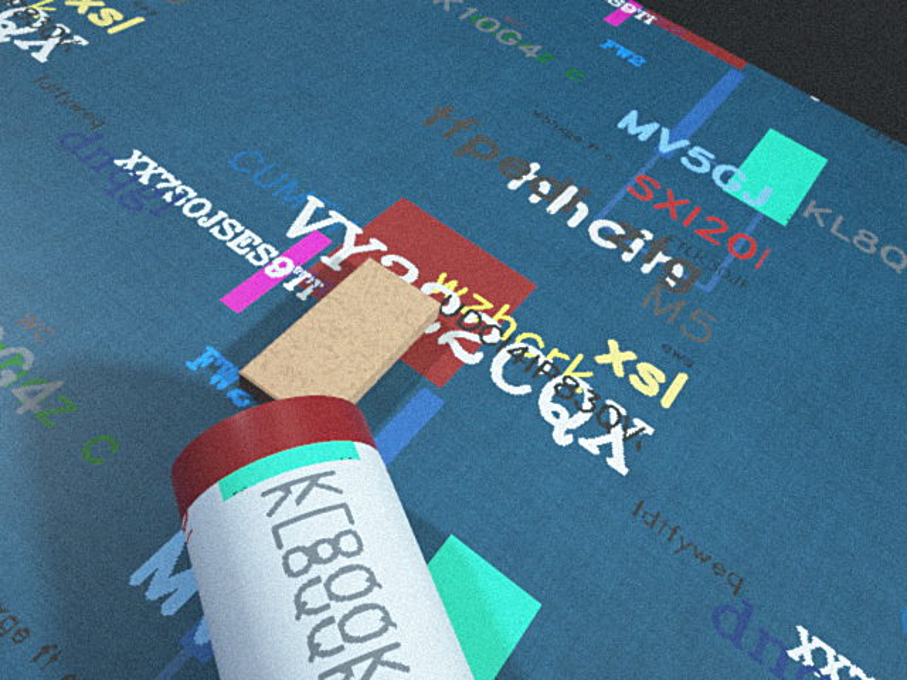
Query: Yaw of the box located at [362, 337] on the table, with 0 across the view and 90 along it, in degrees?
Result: about 56 degrees
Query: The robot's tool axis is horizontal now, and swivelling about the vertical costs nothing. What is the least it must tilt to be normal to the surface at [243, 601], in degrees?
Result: about 47 degrees
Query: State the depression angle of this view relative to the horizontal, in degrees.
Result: about 52 degrees
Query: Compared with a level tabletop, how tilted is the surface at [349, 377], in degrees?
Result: about 0 degrees
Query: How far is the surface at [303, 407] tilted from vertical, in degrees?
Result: about 74 degrees
